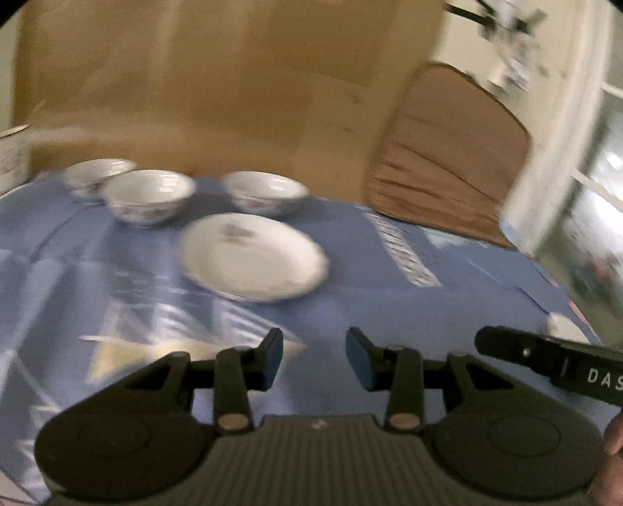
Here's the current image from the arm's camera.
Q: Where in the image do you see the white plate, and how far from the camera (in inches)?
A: (255, 261), 9.3 inches
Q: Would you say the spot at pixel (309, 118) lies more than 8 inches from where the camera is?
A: yep
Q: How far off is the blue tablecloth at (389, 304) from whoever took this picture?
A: 9.5 inches
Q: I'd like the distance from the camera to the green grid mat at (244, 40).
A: no green grid mat in view
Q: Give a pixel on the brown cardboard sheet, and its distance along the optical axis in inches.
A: (234, 97), 14.4 inches
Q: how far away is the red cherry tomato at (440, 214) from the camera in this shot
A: no red cherry tomato visible
